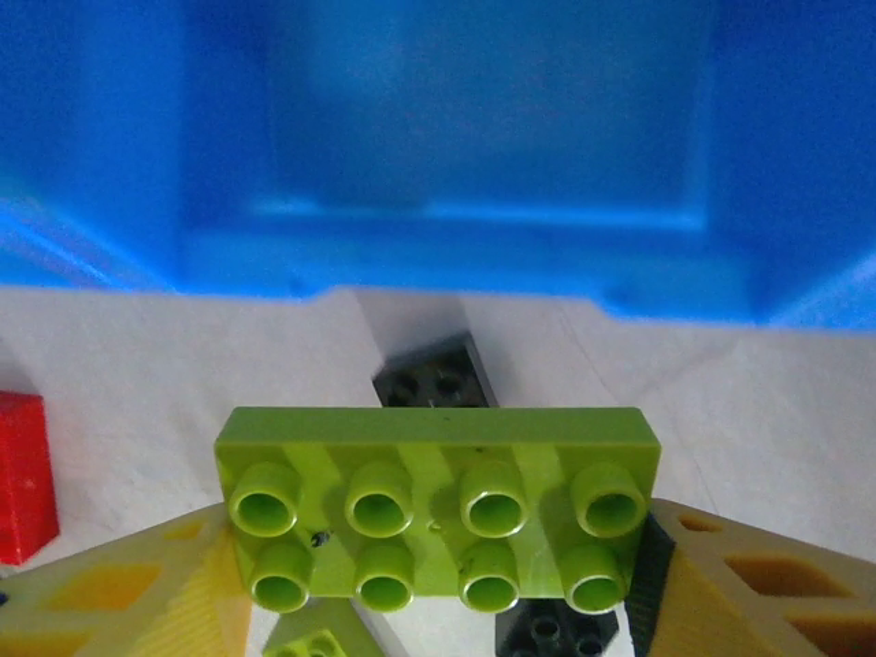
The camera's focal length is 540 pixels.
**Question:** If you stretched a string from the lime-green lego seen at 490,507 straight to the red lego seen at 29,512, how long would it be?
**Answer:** 0.213 m

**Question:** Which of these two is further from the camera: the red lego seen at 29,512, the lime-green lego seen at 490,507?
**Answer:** the red lego

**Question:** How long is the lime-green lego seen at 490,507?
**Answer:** 0.058 m

